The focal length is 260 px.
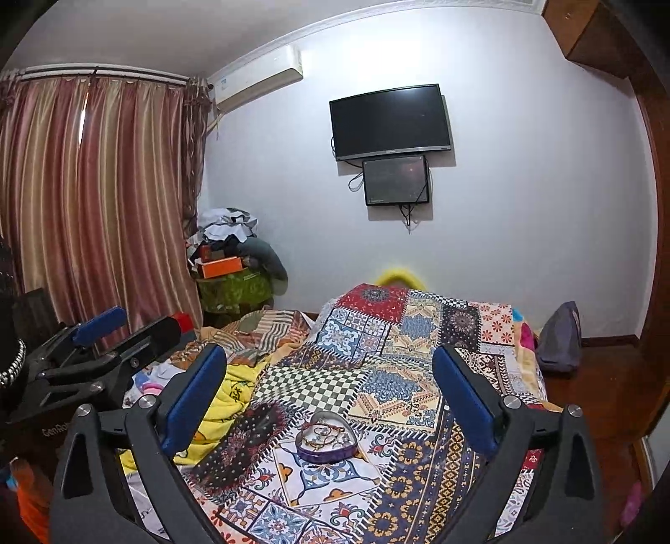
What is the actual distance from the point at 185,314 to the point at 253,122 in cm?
159.5

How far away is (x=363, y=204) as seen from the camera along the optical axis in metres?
1.627

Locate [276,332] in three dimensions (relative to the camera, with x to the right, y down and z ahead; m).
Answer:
(-0.251, 0.277, 1.260)

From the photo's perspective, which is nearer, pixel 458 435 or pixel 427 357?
pixel 458 435

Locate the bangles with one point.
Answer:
(325, 431)

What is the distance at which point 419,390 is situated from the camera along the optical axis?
473 mm

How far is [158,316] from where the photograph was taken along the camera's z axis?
1.650 m

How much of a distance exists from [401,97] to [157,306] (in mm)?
2216

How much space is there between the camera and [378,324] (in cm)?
86.7

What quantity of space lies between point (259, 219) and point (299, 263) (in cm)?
50.4

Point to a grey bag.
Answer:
[558, 339]

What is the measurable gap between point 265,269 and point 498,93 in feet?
6.857

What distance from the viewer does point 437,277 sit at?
5.055 ft

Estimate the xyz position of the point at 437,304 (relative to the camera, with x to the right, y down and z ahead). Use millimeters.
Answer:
(415, 104, 904)

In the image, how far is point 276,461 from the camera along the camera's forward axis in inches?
13.35

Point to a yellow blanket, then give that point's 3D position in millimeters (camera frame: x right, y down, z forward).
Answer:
(235, 393), at (-250, 321, 625)

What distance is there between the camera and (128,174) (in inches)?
55.52

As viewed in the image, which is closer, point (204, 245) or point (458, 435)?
point (458, 435)

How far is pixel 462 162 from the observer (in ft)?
4.161

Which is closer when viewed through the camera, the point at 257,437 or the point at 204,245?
the point at 257,437
